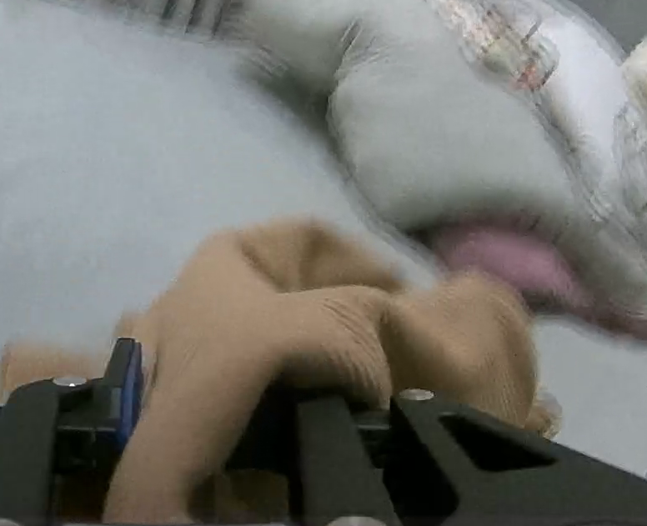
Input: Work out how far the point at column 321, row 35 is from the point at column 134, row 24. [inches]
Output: approx. 23.5 inches
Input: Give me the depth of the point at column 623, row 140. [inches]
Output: approx. 29.8 inches
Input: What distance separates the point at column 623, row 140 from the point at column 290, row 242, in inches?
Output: approx. 28.4 inches
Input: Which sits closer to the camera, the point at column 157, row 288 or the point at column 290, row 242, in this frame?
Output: the point at column 290, row 242
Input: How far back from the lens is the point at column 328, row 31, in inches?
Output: approx. 35.7 inches
